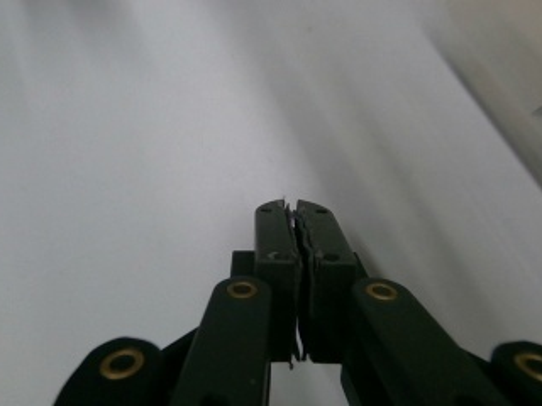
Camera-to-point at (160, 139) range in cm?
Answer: 13.8 cm.
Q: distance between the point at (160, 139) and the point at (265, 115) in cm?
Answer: They're about 4.1 cm apart.
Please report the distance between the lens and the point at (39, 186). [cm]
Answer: Its depth is about 13.3 cm.
